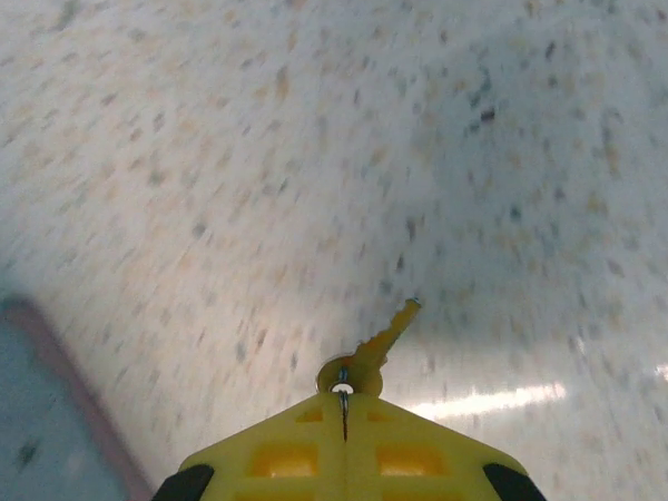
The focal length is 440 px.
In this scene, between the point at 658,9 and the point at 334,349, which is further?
the point at 334,349

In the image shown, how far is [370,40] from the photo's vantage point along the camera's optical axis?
0.088 m

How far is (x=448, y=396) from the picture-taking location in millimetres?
107

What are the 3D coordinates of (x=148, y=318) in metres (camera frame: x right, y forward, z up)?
(-0.055, 0.131, -0.021)

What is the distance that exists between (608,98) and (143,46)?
0.333 feet

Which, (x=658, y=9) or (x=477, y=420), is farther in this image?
(x=477, y=420)

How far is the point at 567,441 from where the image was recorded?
0.330 feet

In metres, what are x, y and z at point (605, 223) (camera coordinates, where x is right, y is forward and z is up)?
(0.053, 0.085, 0.005)

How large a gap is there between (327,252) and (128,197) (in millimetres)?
58

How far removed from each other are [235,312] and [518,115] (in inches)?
3.31

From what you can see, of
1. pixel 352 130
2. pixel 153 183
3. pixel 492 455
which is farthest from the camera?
pixel 153 183

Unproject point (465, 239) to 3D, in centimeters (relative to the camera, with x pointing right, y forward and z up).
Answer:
(2.9, 9.4, 0.2)

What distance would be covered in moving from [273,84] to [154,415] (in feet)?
0.369

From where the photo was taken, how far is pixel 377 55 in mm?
89

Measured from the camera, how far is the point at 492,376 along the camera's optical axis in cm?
10.2

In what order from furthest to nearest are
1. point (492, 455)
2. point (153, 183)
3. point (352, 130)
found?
point (153, 183)
point (352, 130)
point (492, 455)

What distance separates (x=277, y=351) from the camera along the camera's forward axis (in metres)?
0.119

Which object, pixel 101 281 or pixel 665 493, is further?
pixel 101 281

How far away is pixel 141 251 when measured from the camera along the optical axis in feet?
0.405

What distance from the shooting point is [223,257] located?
11.6cm

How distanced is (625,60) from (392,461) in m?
0.081

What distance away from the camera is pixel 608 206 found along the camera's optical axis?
0.274 ft
